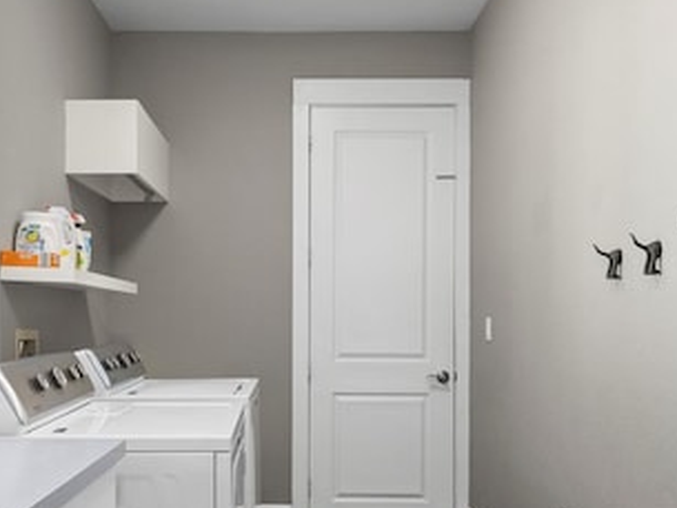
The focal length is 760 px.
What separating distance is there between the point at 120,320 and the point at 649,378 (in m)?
2.79

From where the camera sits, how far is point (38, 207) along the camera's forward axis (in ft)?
9.33

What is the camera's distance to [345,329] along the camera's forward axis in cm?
412

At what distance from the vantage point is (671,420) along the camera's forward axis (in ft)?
6.23

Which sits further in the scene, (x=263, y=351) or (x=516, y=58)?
(x=263, y=351)

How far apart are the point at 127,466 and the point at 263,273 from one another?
2415 mm

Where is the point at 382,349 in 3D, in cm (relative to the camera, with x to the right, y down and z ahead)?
(24, 53, 412)

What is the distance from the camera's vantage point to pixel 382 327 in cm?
413

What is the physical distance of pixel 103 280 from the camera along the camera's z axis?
293 centimetres

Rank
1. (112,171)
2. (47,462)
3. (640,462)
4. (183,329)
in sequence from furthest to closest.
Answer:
1. (183,329)
2. (112,171)
3. (640,462)
4. (47,462)

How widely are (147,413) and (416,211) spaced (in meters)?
2.34

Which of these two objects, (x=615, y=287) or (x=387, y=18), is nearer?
(x=615, y=287)

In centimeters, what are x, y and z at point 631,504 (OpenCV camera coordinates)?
(81, 70, 209)

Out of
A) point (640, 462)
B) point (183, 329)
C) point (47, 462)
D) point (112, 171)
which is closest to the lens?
point (47, 462)

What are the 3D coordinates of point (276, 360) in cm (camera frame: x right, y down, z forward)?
(-34, 58, 407)

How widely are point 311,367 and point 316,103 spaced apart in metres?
1.42

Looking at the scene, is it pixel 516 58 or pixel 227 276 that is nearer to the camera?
pixel 516 58

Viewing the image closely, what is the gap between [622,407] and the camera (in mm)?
2186

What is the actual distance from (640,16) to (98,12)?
2.75m

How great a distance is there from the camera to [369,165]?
166 inches

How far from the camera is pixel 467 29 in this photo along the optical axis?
4.27 metres

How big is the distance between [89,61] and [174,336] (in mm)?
1432

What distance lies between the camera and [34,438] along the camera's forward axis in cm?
171
